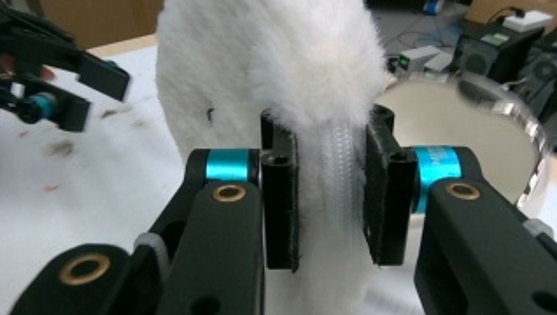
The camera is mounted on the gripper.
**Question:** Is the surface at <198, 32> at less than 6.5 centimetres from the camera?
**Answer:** No.

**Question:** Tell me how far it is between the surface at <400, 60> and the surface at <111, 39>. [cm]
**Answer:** 135.4 centimetres.

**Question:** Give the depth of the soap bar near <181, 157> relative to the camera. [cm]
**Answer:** I can't find the soap bar in this picture.

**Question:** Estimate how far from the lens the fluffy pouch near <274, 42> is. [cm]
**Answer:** 10.7 centimetres.

